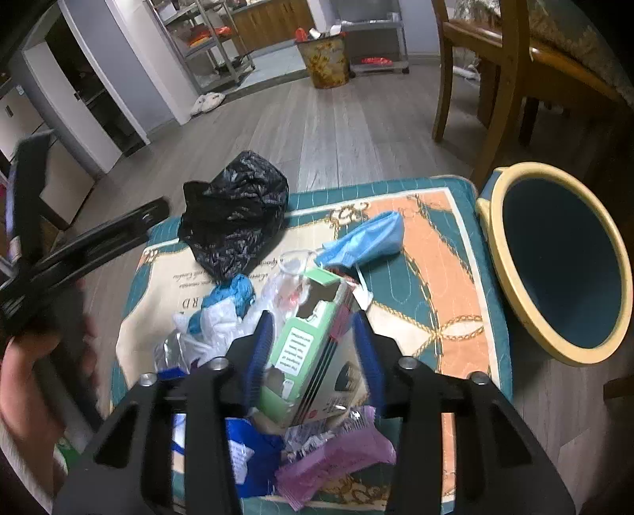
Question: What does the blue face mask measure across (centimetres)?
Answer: about 3.2 centimetres

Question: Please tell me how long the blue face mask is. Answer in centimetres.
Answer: about 8.5 centimetres

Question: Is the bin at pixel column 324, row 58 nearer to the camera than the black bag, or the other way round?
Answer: the black bag

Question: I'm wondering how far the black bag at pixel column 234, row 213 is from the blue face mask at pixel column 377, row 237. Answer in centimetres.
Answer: about 15.8 centimetres

